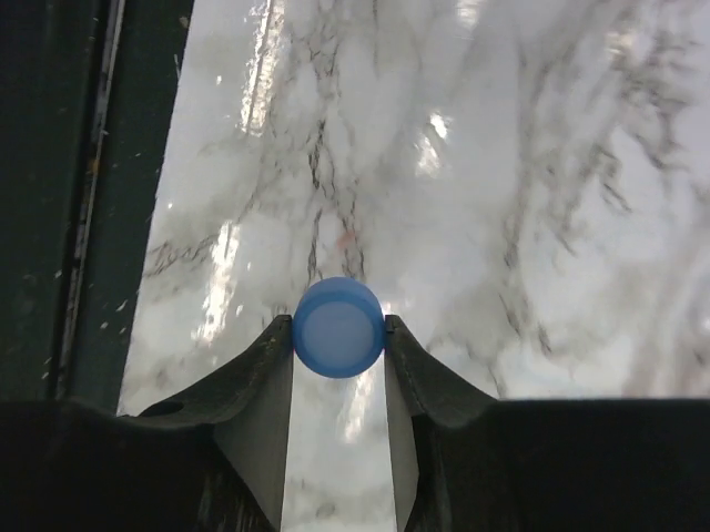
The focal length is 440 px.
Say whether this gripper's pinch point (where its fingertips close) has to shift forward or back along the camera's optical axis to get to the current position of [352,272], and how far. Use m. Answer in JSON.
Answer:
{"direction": "forward", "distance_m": 0.064}

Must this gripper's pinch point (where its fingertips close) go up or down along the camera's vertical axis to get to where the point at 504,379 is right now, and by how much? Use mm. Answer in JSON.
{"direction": "down", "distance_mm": 39}

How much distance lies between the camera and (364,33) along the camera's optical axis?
0.189 meters

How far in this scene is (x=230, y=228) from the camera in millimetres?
208

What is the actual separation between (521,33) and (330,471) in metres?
0.237

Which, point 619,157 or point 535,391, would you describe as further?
point 535,391

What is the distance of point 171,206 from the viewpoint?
205 millimetres

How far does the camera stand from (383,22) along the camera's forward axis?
18.8 cm

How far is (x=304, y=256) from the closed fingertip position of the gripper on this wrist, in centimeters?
7.0

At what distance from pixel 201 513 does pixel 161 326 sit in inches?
6.73

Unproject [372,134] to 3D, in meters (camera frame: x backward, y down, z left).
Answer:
(-0.199, -0.061, -0.007)

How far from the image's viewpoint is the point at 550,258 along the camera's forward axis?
0.697 feet

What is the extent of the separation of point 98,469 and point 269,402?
2.42 inches

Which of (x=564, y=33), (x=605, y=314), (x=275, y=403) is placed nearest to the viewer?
(x=275, y=403)

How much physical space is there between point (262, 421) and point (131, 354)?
0.520 ft

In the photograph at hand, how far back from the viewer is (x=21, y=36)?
188 millimetres

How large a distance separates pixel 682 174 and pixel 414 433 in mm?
208

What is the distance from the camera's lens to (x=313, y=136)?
19.9cm

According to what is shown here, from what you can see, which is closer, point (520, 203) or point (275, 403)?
point (275, 403)

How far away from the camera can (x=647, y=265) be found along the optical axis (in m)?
0.214

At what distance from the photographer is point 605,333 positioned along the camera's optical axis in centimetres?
22.1

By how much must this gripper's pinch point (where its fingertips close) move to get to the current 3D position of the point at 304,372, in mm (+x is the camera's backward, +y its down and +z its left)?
(-76, 34, 21)

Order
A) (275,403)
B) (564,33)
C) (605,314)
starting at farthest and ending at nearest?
1. (605,314)
2. (564,33)
3. (275,403)

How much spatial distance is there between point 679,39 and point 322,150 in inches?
6.52

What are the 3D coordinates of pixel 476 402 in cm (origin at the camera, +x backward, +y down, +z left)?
(-7.6, 2.3, -2.1)

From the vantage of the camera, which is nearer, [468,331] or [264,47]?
[264,47]

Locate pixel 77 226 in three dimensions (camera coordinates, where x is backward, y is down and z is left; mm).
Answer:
(-211, -20, 137)
